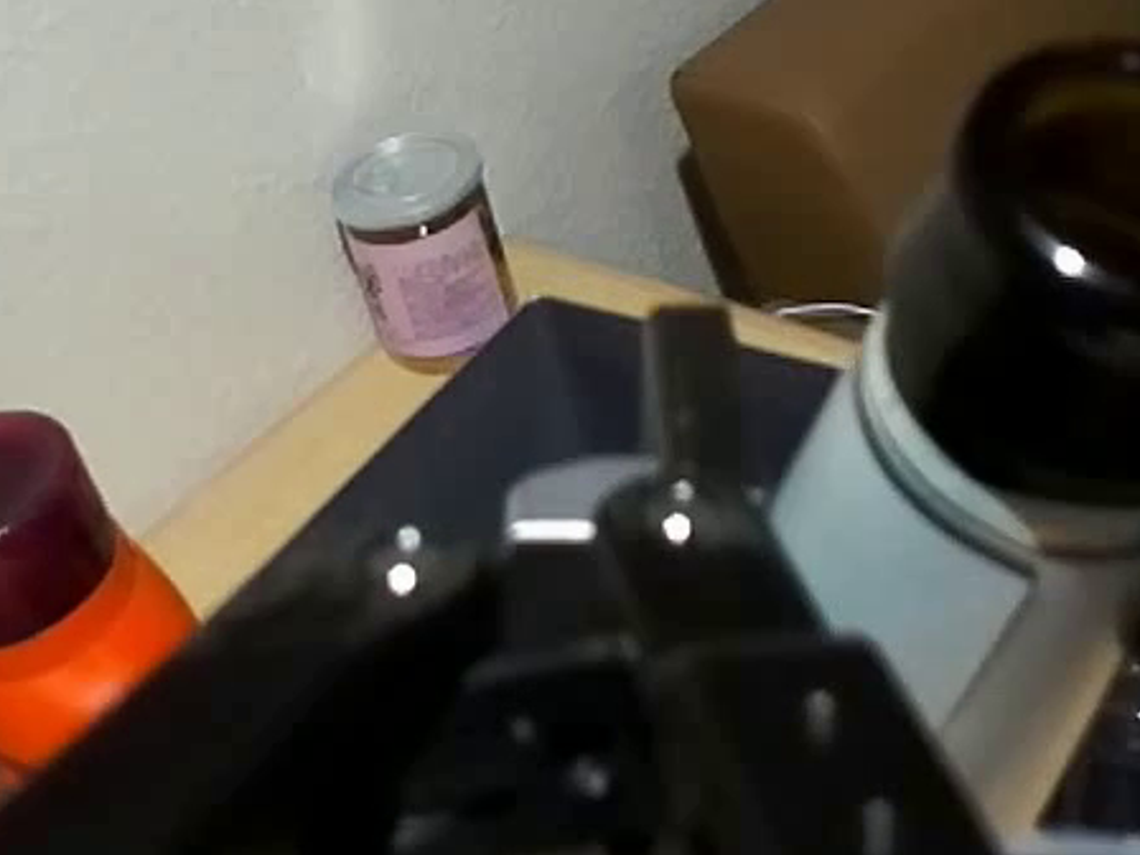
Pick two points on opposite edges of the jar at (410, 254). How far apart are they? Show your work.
Actual span: about 8.4 cm
Opposite edges: (352, 269), (498, 232)
Span in the image = sqrt((498 - 352)^2 + (269 - 232)^2) = 151 px
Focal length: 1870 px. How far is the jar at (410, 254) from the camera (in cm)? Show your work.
Distance from the camera = focal length * actual span / span in the image = 1870 * 8.4 / 151 = 104.0 cm
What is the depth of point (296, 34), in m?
1.03
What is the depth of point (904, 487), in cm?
12.9
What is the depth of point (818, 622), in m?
0.11
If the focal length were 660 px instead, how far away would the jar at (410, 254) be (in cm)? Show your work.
Distance from the camera = focal length * actual span / span in the image = 660 * 8.4 / 151 = 36.7 cm
